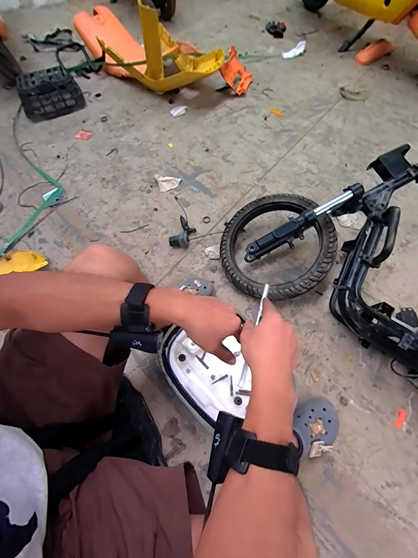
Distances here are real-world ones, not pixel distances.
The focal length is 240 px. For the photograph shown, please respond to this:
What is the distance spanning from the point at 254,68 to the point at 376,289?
4.566ft

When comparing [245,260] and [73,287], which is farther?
[245,260]

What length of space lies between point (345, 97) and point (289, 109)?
0.314 meters

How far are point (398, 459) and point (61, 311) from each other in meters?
0.850

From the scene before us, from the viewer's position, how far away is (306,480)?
60.8cm

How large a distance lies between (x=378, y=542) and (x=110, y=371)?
0.727m

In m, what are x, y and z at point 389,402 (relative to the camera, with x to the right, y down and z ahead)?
(0.502, 0.344, 0.674)

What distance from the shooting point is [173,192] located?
1.026 meters

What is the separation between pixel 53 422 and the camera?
38.1cm

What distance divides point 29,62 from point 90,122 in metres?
0.620

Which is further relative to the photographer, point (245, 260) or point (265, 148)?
point (265, 148)

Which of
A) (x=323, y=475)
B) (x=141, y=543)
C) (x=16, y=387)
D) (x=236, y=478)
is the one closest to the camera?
(x=236, y=478)

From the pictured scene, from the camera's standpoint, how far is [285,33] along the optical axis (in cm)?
157.5

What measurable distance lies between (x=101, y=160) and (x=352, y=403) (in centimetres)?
130.8

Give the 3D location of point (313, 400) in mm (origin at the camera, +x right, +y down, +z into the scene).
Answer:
(283, 329, 655)

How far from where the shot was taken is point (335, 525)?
56.7 cm

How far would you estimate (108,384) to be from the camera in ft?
1.464

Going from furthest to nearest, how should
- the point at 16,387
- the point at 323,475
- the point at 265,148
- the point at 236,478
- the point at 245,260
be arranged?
1. the point at 265,148
2. the point at 245,260
3. the point at 323,475
4. the point at 16,387
5. the point at 236,478

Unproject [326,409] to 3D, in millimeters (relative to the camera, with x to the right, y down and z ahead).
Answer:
(305, 340, 627)

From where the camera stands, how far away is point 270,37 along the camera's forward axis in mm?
1559

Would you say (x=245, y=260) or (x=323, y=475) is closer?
(x=323, y=475)

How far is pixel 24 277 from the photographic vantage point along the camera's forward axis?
29.8 cm

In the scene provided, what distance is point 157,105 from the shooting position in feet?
4.057
